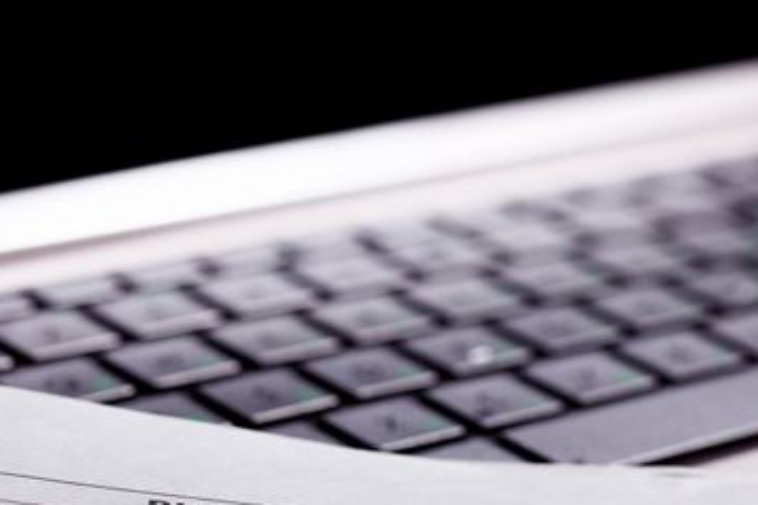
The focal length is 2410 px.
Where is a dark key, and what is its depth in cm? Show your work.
Location: (71, 380)
Edges: (1, 374), (132, 387)
Size in the image = sqrt((132 - 1)^2 + (387 - 374)^2) = 132 px
Physical size ≈ 1.6 cm
Depth = focal length * physical size / size in the image = 2410 * 1.6 / 132 = 29.2 cm
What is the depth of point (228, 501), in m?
0.249
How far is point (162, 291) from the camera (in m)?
0.327
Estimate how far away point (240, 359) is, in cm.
30.5
